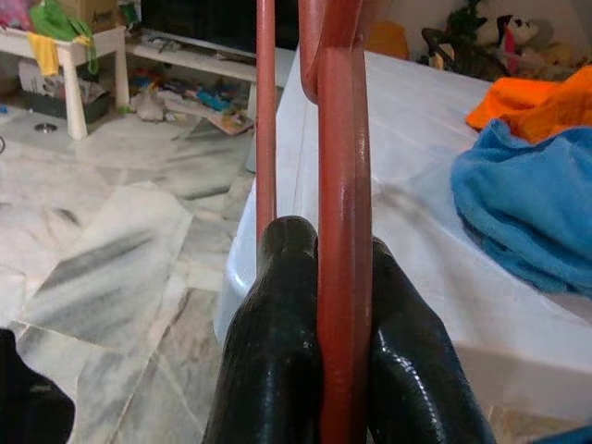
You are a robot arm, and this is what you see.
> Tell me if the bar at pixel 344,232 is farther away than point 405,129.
Nope.
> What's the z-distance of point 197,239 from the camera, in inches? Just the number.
46.7
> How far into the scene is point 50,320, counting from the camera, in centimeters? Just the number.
86.8
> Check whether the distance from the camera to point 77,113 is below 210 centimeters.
Yep.
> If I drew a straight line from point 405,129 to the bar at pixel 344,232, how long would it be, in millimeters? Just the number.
356
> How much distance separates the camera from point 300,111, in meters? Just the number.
0.355
